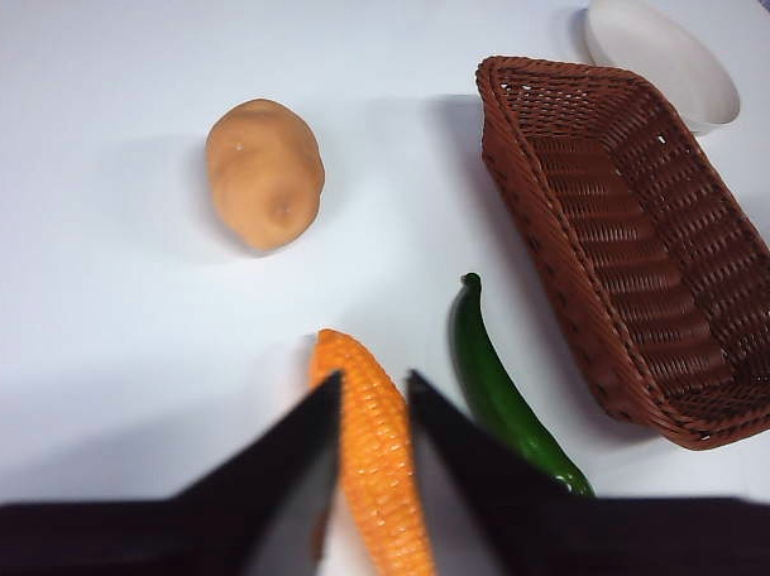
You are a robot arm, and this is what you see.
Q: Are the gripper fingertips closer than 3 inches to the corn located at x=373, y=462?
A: Nope
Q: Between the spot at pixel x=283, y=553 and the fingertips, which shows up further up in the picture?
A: The fingertips
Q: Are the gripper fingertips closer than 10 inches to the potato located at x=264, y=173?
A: Yep
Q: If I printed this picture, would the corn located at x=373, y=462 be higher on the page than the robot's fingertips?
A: Nope
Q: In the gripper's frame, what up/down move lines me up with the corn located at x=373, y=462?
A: 3.6 inches down
